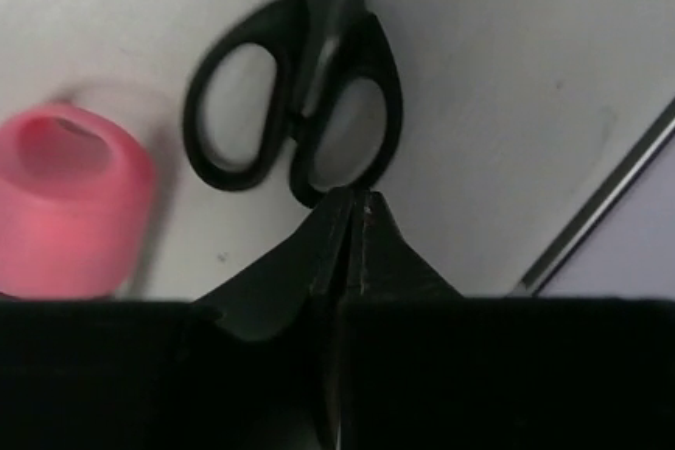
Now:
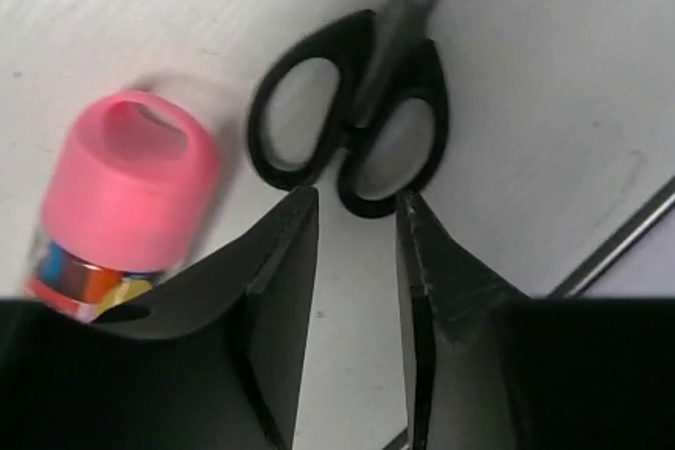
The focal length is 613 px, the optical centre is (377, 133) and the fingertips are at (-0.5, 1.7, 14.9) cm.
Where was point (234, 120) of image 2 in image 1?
[166, 122]
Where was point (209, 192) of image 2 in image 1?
[148, 202]
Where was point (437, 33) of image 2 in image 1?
[379, 5]
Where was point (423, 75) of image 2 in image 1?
[368, 53]
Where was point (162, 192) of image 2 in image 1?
[89, 211]
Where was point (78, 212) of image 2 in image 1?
out of view
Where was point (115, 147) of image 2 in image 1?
[32, 169]
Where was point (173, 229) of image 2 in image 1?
[108, 249]
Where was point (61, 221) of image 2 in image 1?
out of view
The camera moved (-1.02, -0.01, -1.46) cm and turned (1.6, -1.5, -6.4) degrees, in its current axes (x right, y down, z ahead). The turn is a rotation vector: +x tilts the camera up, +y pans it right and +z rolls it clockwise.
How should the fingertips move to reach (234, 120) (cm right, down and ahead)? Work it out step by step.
In image 1: (166, 122)
Lens distortion: small
Without the rotation = (166, 122) rotated by (-1.6, 1.5, 6.4) degrees = (185, 117)
Shift in x = 185 - 234 = -49 px
Pixels from centre = 185 - 377 = -192 px
Depth = (focal length * move right - pixels from centre * move ahead) / shift = (613 * (-1.02) - (-192) * (-1.46)) / (-49) = (-625.26 - 280.32) / (-49) = -905.58 / (-49) = 18.5 cm
Right of the camera = (x - centre x) * depth / focal length = (234 - 377) * 18.5 / 613 = -4.3 cm
Down from the camera = (y - centre y) * depth / focal length = (120 - 133) * 18.5 / 613 = -0.4 cm
Offset = (right, down, depth) - fingertips = (-4.3, -0.4, 18.5) - (-0.5, 1.7, 14.9) = (-3.8, -2.1, 3.6) cm
Between the fingers? no
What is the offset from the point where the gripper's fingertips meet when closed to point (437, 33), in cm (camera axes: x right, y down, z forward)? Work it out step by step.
In image 1: (379, 5)
Lens distortion: small
Without the rotation = (379, 5) rotated by (-1.6, 1.5, 6.4) degrees = (408, 25)
Shift in x = 408 - 437 = -29 px
Pixels from centre = 408 - 377 = 31 px
Depth = (focal length * move right - pixels from centre * move ahead) / shift = (613 * (-1.02) - 31 * (-1.46)) / (-29) = (-625.26 - (-45.26)) / (-29) = -580 / (-29) = 20.0 cm
Right of the camera = (x - centre x) * depth / focal length = (437 - 377) * 20.0 / 613 = 2.0 cm
Down from the camera = (y - centre y) * depth / focal length = (33 - 133) * 20.0 / 613 = -3.3 cm
Offset = (right, down, depth) - fingertips = (2.0, -3.3, 20.0) - (-0.5, 1.7, 14.9) = (2.5, -5.0, 5.1) cm
Between the fingers? no
